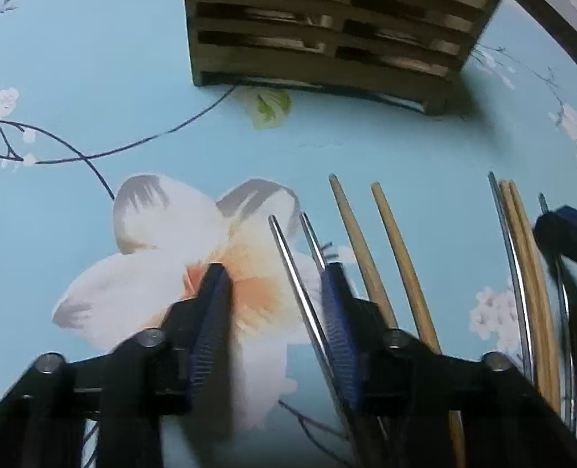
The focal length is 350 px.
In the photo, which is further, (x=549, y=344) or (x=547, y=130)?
(x=547, y=130)

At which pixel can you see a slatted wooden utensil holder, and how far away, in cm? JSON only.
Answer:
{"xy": [335, 0], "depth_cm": 12.5}

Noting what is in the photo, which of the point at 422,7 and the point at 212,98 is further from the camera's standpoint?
the point at 212,98

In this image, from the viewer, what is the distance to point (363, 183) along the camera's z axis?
0.16 metres

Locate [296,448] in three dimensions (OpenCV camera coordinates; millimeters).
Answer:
(4, 76, 107)

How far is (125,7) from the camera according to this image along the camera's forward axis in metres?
0.19

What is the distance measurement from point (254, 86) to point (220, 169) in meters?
0.06

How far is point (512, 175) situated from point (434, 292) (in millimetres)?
97

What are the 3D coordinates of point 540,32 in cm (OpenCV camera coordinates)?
(31.9, -23.2, 29.6)

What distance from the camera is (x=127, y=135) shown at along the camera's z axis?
0.484 ft

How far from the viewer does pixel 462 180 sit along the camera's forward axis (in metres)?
0.17

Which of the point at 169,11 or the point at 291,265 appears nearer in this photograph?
the point at 291,265

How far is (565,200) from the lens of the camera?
0.18 m

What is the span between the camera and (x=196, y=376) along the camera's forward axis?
75 millimetres

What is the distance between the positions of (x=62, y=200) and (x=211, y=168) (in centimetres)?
6.8

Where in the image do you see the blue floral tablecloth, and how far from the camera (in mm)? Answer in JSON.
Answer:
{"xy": [60, 52], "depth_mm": 164}

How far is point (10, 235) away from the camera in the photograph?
0.12 m

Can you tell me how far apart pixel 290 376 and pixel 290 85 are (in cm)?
14.2

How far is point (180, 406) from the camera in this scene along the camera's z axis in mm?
65
